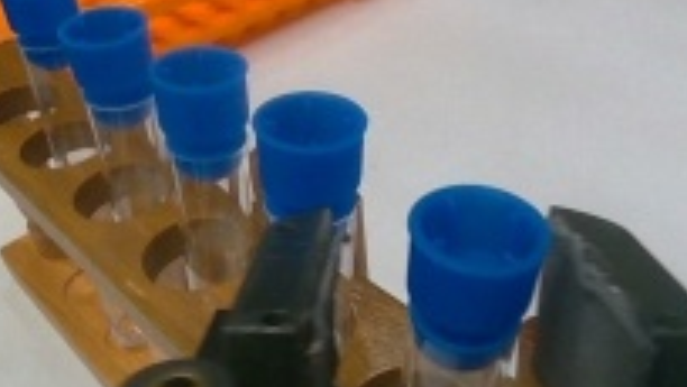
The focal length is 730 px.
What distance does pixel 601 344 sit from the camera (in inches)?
3.02

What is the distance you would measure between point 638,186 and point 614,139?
32 mm

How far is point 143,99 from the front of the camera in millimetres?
146

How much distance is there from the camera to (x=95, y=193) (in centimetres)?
17.2

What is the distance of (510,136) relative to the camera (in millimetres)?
319

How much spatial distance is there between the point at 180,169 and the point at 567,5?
1.106 ft

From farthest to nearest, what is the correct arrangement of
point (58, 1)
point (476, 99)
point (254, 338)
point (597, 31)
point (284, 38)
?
point (284, 38) → point (597, 31) → point (476, 99) → point (58, 1) → point (254, 338)

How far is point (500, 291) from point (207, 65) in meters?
0.077

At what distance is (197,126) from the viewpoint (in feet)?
0.402

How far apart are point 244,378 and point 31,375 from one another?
0.639ft

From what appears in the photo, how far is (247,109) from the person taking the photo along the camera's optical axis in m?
0.127

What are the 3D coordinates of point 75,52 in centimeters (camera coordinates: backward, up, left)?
(-13.6, 2.6, 4.9)

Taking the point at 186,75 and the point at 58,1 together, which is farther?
the point at 58,1

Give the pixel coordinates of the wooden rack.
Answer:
(42, 116)

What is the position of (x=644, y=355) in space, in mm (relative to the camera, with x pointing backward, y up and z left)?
(-68, -15, -29)

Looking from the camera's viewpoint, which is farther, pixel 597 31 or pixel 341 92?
pixel 597 31

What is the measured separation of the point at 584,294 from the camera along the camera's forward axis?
0.081 meters

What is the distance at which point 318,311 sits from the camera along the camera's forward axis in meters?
0.076

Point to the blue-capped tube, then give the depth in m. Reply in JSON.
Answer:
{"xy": [469, 318], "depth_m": 0.074}
